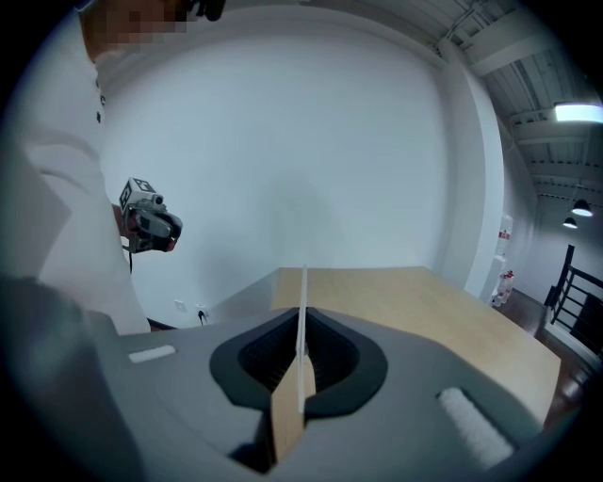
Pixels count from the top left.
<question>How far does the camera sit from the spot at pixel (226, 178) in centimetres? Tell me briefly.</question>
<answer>The estimated depth of the spot at pixel (226, 178) from the camera is 68.0 centimetres.</answer>
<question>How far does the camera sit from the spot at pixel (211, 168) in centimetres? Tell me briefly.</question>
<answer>The estimated depth of the spot at pixel (211, 168) from the camera is 66.4 centimetres.</answer>
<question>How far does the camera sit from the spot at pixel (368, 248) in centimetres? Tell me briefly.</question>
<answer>The estimated depth of the spot at pixel (368, 248) from the camera is 79.0 centimetres.</answer>
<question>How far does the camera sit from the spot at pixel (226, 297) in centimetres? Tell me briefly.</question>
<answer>The estimated depth of the spot at pixel (226, 297) from the camera is 82.7 centimetres.</answer>
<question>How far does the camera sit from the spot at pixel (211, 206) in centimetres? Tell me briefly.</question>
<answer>The estimated depth of the spot at pixel (211, 206) from the camera is 70.6 centimetres.</answer>
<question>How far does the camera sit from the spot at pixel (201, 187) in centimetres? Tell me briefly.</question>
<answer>The estimated depth of the spot at pixel (201, 187) from the camera is 68.2 centimetres.</answer>
